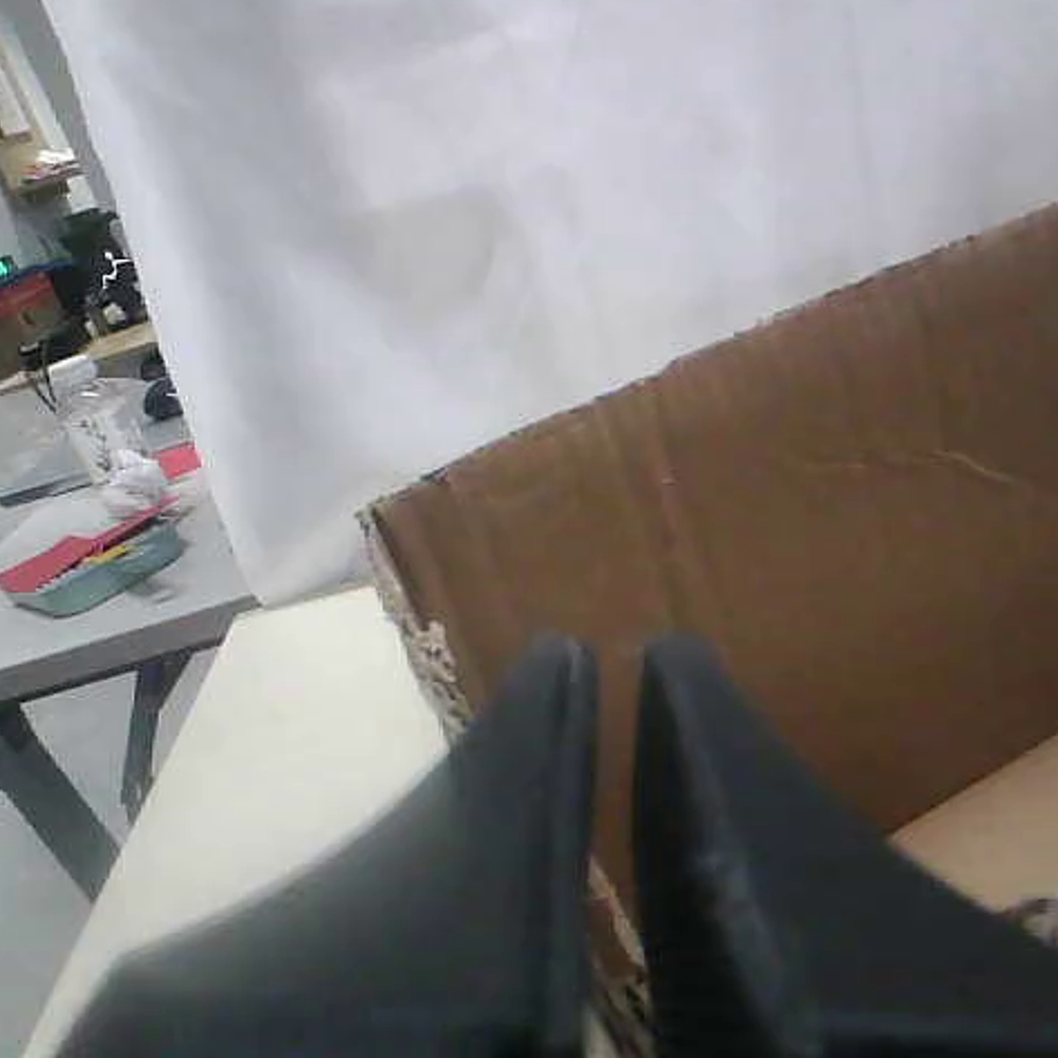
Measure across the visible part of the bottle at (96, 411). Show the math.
Actual size ≈ 12.2 cm
Edge pixels: (70, 358), (117, 452)
Size in pixels = √((117 − 70)² + (452 − 358)²) = 105 px
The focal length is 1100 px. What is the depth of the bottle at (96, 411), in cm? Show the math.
Depth = focal length × actual size ÷ size in pixels = 1100 × 12.2 ÷ 105 = 127.8 cm
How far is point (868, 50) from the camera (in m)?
0.653
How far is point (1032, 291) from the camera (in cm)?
37.4
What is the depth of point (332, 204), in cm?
66.0
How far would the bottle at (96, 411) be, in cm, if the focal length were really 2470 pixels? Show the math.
Depth = focal length × actual size ÷ size in pixels = 2470 × 12.2 ÷ 105 = 287.0 cm
